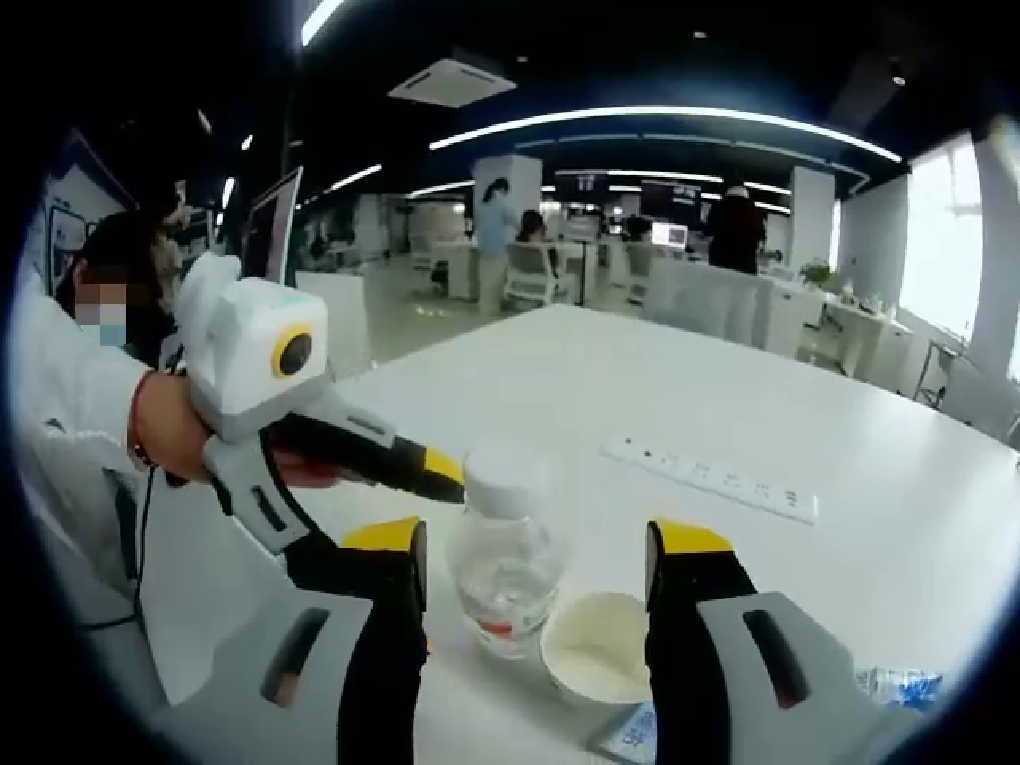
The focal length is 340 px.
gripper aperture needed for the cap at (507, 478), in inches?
1.2 in

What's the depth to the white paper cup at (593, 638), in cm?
13.3 cm

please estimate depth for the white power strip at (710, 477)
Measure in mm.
344 mm

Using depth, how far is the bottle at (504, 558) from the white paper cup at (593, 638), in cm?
7.8 cm

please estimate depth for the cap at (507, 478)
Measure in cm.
11.2 cm

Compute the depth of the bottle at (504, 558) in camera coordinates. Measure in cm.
12.2 cm

